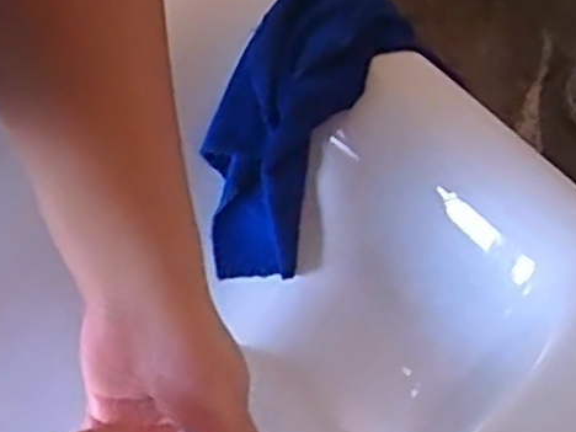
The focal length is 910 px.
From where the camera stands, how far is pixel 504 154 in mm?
496

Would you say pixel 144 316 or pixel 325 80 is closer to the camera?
pixel 144 316

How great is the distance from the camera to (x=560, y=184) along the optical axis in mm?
484

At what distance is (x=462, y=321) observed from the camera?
517 millimetres

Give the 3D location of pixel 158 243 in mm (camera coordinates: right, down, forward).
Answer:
(-61, 13, 430)

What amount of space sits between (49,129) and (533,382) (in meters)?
0.276

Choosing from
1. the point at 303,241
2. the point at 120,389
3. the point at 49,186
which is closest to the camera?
the point at 49,186

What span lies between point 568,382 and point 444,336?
78 millimetres

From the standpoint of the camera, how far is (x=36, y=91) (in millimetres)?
405

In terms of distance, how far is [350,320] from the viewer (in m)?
0.546

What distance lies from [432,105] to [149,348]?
0.206 meters

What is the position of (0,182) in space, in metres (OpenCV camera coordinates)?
(-0.157, -0.018, 0.502)

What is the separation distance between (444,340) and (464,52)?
0.211 m

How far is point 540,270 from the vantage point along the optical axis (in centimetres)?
49.6

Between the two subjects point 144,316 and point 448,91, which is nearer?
point 144,316

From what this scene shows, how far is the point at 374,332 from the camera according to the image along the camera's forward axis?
539mm

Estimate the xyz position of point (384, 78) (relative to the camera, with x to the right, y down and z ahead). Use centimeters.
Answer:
(5.6, -8.0, 51.9)

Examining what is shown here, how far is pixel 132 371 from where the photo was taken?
0.449 meters

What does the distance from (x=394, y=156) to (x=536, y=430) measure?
0.563 ft

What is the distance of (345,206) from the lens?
0.548 metres

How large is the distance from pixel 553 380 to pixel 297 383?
0.504 feet

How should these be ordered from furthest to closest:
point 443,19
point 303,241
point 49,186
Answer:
point 443,19, point 303,241, point 49,186
